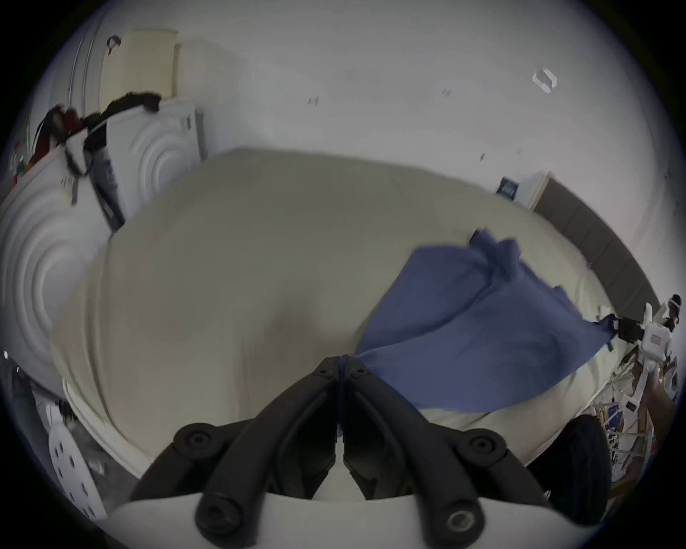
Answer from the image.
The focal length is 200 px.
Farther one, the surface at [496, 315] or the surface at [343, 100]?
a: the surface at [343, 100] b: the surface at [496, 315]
a
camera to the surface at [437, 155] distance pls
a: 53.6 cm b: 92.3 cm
b
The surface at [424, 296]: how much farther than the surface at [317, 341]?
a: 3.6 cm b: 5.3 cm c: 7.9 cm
b
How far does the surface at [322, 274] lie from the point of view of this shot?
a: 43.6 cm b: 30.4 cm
b
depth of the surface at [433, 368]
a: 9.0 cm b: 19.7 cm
b
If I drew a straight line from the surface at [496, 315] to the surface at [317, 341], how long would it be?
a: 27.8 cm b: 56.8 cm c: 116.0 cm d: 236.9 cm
a
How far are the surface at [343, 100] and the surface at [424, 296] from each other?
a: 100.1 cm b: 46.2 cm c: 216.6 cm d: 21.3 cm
a
